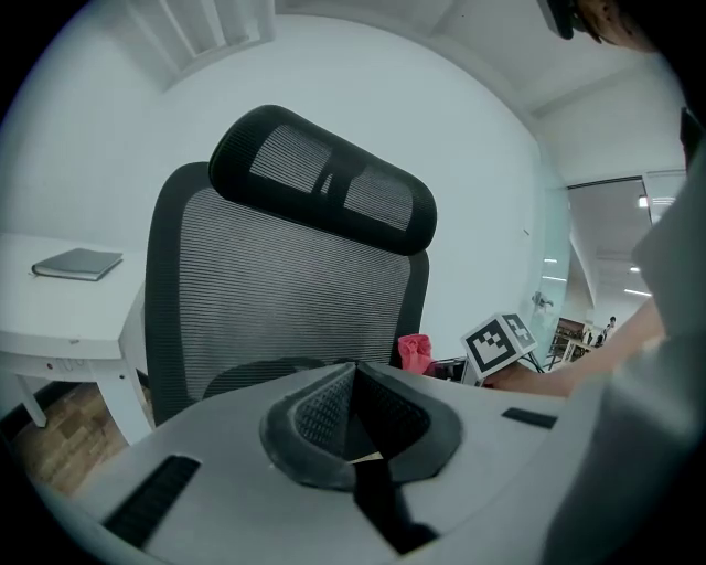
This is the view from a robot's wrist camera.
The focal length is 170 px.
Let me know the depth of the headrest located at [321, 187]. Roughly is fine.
about 9 inches
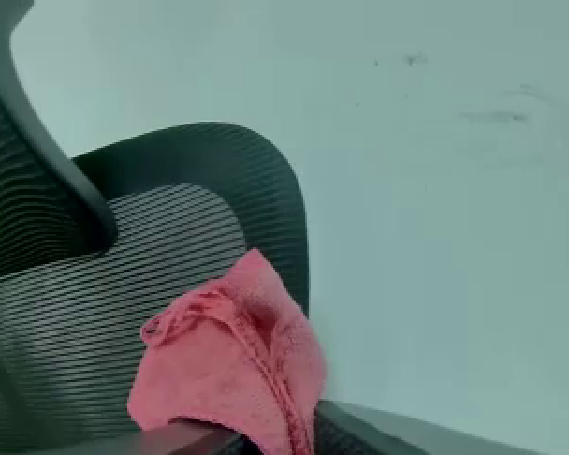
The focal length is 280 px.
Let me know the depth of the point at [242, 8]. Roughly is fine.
about 13 inches
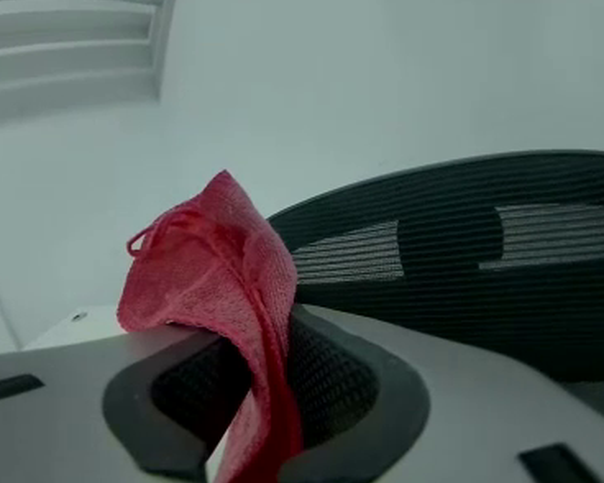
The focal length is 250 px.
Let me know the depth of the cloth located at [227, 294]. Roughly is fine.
about 4 inches
